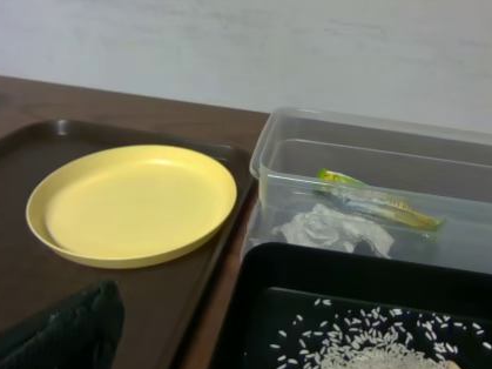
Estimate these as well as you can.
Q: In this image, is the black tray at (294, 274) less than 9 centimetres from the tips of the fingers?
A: no
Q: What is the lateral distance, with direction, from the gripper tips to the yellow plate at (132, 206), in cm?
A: 17.0 centimetres to the left to line up with the yellow plate at (132, 206).
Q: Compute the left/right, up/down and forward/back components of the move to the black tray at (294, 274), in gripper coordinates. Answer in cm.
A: In the gripper frame, the offset from the fingertips to the black tray at (294, 274) is 0.7 centimetres to the left, 13.0 centimetres down and 17.1 centimetres forward.
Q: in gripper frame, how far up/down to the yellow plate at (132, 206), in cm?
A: For the arm to point straight at the yellow plate at (132, 206), its up/down shift in the gripper's frame is 11.6 centimetres down.
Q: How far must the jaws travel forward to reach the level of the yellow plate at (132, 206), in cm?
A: Around 25.4 centimetres to go.
